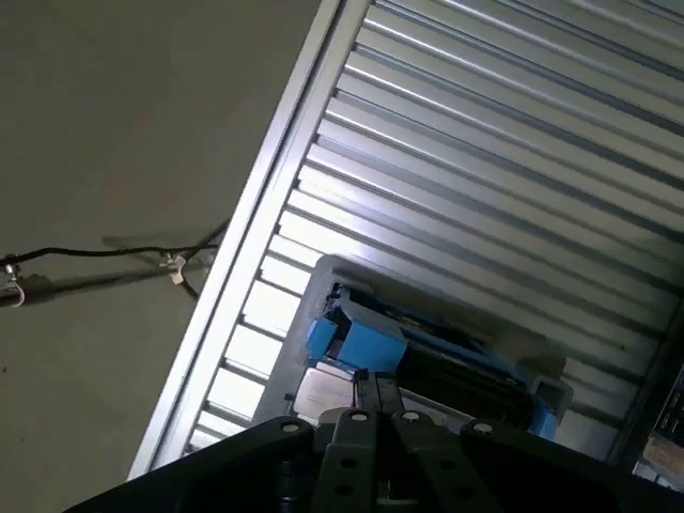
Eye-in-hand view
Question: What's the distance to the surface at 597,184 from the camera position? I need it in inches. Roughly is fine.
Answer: Maybe 13 inches.

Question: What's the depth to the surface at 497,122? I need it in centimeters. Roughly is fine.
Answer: Maybe 34 centimeters.

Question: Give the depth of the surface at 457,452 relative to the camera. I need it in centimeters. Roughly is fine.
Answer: That's 9 centimeters.

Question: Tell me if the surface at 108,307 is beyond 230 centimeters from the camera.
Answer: No.

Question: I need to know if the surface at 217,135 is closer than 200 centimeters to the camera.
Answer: Yes.

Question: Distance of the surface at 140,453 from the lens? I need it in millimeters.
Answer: The depth is 347 millimeters.

